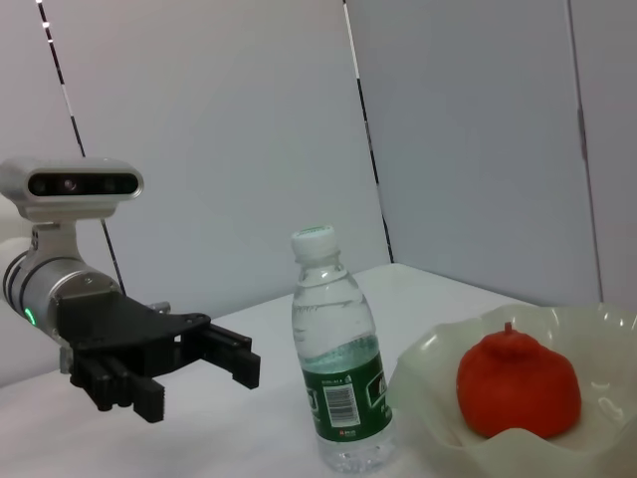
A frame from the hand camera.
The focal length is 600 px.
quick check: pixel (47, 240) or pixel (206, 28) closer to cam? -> Pretty sure it's pixel (47, 240).
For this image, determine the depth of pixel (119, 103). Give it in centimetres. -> The camera is 78.8 cm from pixel (119, 103).
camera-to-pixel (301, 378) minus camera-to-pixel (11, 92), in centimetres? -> Looks like -13.2 cm.
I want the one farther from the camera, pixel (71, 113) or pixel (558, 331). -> pixel (71, 113)
